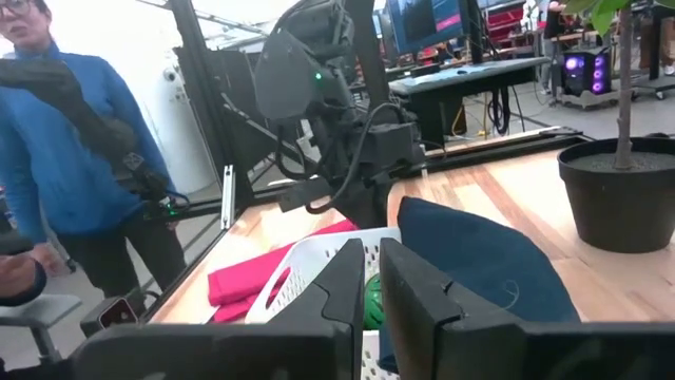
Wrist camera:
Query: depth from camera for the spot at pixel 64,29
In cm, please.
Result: 294.5
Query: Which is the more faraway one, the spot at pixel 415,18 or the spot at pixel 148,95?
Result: spot at pixel 148,95
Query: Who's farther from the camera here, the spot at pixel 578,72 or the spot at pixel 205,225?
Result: spot at pixel 578,72
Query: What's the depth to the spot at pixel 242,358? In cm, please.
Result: 3.5
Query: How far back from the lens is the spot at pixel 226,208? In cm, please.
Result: 72.9
